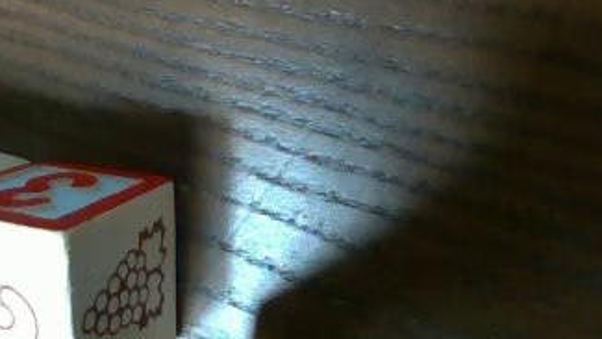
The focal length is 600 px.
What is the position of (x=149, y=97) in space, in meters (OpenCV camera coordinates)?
(-0.025, -0.012, 0.097)

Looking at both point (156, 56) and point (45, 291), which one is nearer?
point (45, 291)

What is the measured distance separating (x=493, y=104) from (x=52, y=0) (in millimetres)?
72

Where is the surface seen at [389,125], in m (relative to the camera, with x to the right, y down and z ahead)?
(0.012, -0.006, 0.087)

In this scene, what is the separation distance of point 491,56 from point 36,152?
3.10 inches

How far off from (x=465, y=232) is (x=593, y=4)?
0.107 feet

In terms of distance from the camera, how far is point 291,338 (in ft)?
0.325

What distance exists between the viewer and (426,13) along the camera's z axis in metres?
0.082

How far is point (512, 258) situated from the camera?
3.39 inches

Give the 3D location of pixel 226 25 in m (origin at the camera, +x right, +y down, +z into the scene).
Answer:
(-0.011, -0.022, 0.091)

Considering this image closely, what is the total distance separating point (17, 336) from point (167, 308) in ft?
0.091

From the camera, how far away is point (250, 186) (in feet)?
0.313

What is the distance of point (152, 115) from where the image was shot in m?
0.098

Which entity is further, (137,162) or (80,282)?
(137,162)

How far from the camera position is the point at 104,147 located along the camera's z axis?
0.335 ft

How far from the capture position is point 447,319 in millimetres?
91

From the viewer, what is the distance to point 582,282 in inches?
3.31

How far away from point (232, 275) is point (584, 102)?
5.7cm

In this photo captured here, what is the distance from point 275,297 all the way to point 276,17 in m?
0.044

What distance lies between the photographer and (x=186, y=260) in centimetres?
10.2

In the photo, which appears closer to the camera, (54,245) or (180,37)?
(54,245)
